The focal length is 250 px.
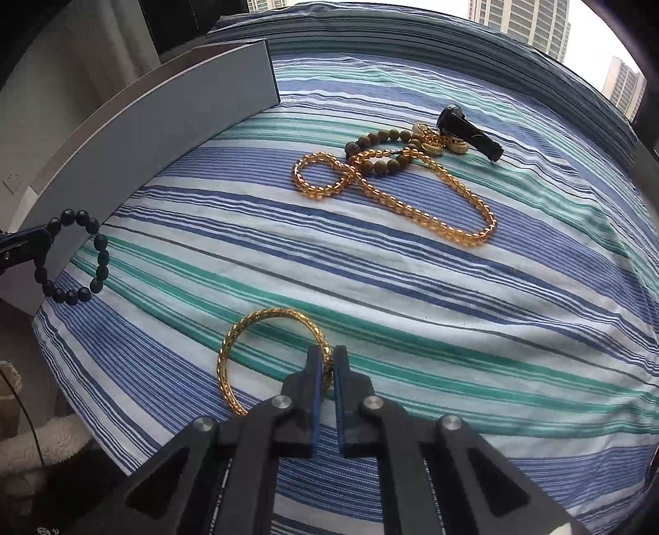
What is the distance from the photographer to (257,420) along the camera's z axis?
67 mm

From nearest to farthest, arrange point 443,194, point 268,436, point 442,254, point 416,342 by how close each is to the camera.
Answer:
point 268,436, point 416,342, point 442,254, point 443,194

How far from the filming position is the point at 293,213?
7.30 inches

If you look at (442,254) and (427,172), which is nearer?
(442,254)

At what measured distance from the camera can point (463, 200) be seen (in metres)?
0.180

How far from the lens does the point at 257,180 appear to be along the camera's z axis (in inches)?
8.10

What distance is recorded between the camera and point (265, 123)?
0.823 feet

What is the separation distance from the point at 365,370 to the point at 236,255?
0.117m

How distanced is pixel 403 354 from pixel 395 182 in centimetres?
13.6

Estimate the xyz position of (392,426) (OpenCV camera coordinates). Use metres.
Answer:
(0.020, 0.043, 0.066)

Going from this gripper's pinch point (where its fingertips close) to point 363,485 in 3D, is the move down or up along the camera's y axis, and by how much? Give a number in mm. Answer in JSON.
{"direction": "down", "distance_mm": 75}

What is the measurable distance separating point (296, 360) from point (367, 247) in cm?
8.5

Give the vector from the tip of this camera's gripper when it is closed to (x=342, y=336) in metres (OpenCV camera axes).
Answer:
(0.008, -0.006, 0.015)

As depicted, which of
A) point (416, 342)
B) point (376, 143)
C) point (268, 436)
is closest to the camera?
point (268, 436)

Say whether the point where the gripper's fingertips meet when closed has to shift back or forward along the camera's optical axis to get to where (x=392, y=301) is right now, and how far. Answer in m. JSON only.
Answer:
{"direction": "forward", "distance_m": 0.021}

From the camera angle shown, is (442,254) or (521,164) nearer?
(442,254)

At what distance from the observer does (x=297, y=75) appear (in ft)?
1.056

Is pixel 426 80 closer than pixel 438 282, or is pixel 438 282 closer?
pixel 438 282

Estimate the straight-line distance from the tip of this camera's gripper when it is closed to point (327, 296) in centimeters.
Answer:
3.9

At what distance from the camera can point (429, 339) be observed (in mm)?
137

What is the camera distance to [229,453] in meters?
0.061

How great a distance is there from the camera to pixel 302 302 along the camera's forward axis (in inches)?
6.09

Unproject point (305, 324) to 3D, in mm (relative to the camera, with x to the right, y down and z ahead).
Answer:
(-12, 23, 145)

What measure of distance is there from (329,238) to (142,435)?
7.88 inches

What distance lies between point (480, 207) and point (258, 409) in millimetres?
208

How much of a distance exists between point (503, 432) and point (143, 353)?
25.3cm

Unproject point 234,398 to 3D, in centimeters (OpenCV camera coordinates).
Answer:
(-5.4, 6.7, 13.1)
